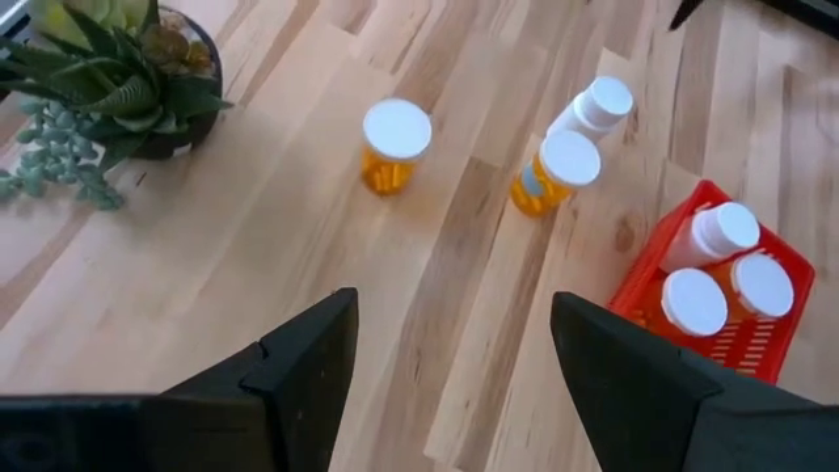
What's the left-right separation from the fingertips to the pill bottle near (x=397, y=122)? Use inches. 1.1in to the left
Along the direction of approach, how far does the orange bottle near (x=753, y=279) lie ahead of the tips? Use inches. 6.8in
What vertical correction in the tool frame aligns the tool tip with the small potted plant near (x=121, y=80)? Use inches. 2.3in up
How far is the basket near (x=750, y=345) from the end effector fingertips? Use inches. 12.6in
